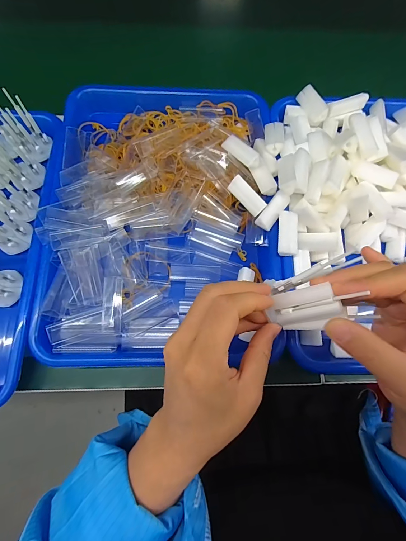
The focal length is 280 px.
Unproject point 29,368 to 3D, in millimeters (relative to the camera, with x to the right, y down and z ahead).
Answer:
(-165, 94, 266)

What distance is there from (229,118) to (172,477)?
375 millimetres

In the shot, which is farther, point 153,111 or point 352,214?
point 153,111

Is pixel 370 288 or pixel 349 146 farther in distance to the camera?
pixel 349 146

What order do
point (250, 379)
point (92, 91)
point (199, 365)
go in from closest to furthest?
1. point (199, 365)
2. point (250, 379)
3. point (92, 91)

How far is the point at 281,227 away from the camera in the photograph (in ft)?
0.95

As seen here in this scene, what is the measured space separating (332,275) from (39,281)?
26.8 centimetres

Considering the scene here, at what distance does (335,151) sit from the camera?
0.31 metres

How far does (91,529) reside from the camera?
198mm

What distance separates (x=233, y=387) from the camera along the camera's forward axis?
0.18 meters

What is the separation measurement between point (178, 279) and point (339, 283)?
172 millimetres

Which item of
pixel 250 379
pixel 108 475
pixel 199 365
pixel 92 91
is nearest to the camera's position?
pixel 199 365

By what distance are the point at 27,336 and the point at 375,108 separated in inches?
18.71

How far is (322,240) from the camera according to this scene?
0.30 meters

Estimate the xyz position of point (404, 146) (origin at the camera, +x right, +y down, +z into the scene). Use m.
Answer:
(0.225, -0.139, 0.314)

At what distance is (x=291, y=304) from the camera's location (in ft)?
0.67

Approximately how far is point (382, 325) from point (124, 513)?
23.2cm

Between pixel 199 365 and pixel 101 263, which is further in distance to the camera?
pixel 101 263

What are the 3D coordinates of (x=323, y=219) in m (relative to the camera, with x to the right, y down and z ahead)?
(0.128, -0.055, 0.298)

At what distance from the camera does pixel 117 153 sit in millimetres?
342

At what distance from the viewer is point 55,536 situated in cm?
21.1

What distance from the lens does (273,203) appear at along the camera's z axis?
0.964ft

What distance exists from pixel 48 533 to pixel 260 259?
0.30 m
